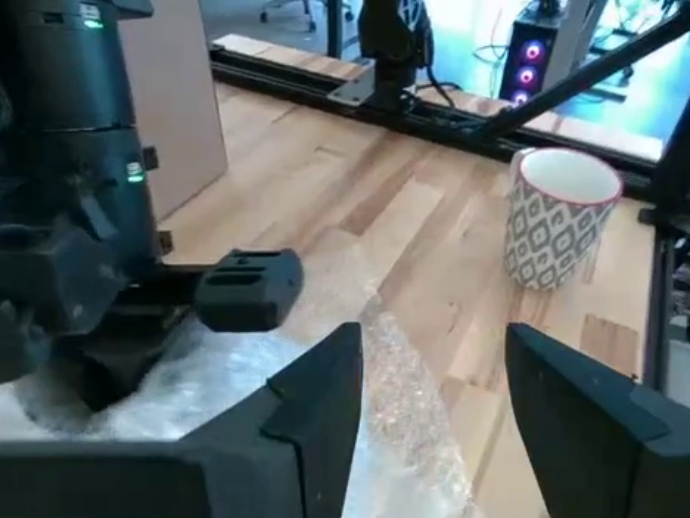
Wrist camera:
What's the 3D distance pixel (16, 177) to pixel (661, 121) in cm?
282.0
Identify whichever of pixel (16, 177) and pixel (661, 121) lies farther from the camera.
pixel (661, 121)
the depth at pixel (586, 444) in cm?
6.8
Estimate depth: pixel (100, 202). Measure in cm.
21.3
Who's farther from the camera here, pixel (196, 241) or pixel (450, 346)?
pixel (196, 241)
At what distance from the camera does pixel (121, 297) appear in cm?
24.4
